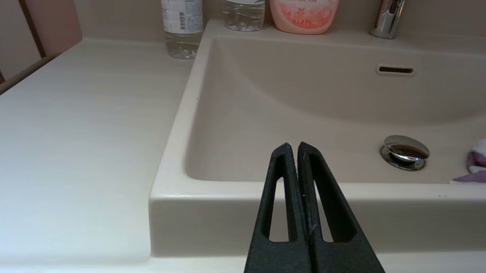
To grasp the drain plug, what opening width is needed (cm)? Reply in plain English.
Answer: A gripper closing on the drain plug needs an opening of about 6.0 centimetres.
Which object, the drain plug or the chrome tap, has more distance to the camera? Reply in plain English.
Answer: Comparing how far the drain plug and the chrome tap are from the camera, the farther is the chrome tap.
